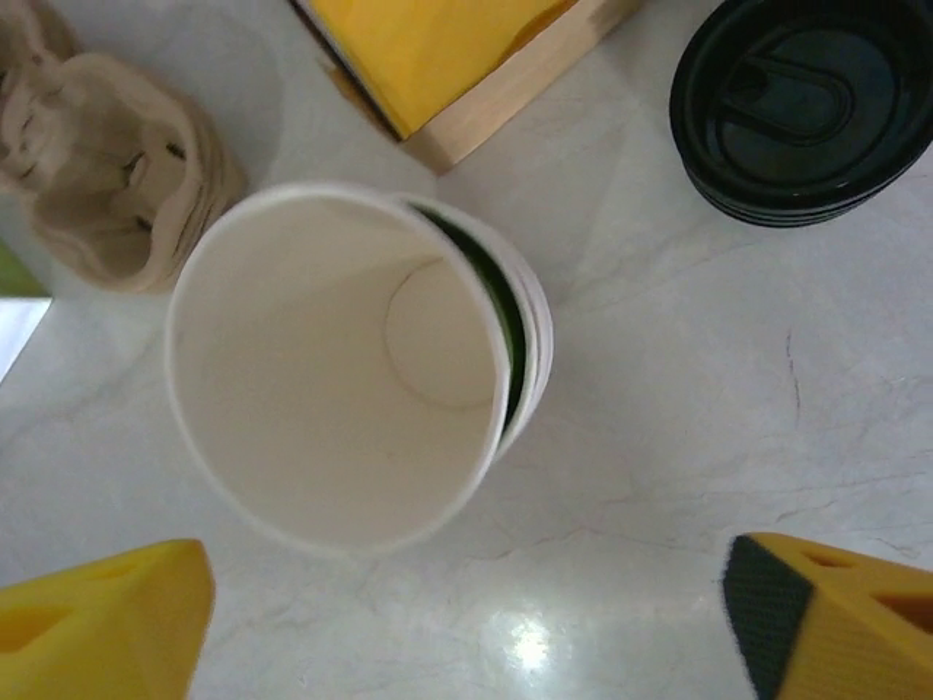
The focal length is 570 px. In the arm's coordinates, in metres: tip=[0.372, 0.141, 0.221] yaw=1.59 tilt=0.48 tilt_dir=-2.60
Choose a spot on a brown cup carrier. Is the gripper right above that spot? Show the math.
Brown cup carrier: pixel (121, 171)
Where the gripper would land: (569, 401)
Offset right in the image ≈ -0.245 m
Offset up in the image ≈ 0.128 m
Image right, in the arm's axes = (cos(yaw), sin(yaw)) = (cos(1.59), sin(1.59)) = (-0.019, 1.000)
Image up, in the arm's axes = (-sin(yaw), cos(yaw)) = (-1.000, -0.019)
Move = offset right × image right + offset up × image up = -0.245 × (-0.019, 1.000) + 0.128 × (-1.000, -0.019) = (-0.123, -0.247) m
Target = tip + move = (0.372, 0.141) + (-0.123, -0.247) = (0.249, -0.106) m
Length of the move = √((-0.123)² + (-0.247)²) = 0.276 m
Lined up (within 0.02 m)? 0.276 ≥ 0.02, so no
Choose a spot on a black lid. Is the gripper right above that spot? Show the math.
Black lid: pixel (802, 101)
Where the gripper would land: (569, 401)
Offset right in the image ≈ 0.092 m
Offset up in the image ≈ 0.123 m
Image right, in the arm's axes = (cos(yaw), sin(yaw)) = (cos(1.59), sin(1.59)) = (-0.019, 1.000)
Image up, in the arm's axes = (-sin(yaw), cos(yaw)) = (-1.000, -0.019)
Move = offset right × image right + offset up × image up = 0.092 × (-0.019, 1.000) + 0.123 × (-1.000, -0.019) = (-0.125, 0.090) m
Target = tip + move = (0.372, 0.141) + (-0.125, 0.090) = (0.247, 0.231) m
Length of the move = √((-0.125)² + 0.090²) = 0.154 m
Lined up (within 0.02 m)? 0.154 ≥ 0.02, so no
